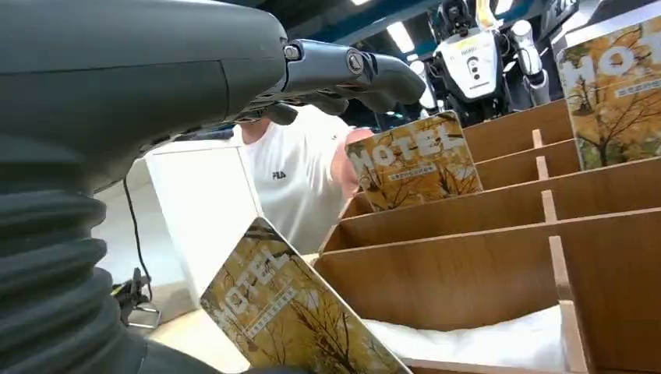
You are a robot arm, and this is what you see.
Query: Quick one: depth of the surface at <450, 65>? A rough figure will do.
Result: ~1.75 meters
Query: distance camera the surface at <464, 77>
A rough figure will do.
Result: ~1.74 meters
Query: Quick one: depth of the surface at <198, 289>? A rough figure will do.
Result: ~0.47 meters
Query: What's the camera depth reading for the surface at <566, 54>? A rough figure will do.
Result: ~0.11 meters
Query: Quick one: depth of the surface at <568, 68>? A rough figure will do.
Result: ~0.11 meters
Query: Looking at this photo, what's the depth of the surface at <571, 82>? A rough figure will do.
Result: ~0.11 meters
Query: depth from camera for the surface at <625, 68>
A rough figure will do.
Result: ~0.10 meters
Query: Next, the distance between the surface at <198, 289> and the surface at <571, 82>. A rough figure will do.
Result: ~0.49 meters
